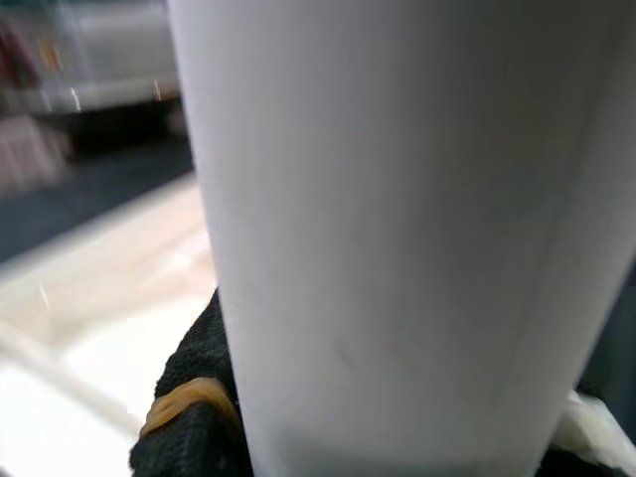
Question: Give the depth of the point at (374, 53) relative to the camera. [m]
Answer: 0.036 m

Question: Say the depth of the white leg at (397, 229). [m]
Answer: 0.042 m

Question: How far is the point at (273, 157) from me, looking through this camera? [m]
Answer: 0.043 m

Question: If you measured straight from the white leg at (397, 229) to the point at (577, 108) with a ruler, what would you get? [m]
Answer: 0.020 m

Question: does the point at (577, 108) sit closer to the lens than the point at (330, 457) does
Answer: yes

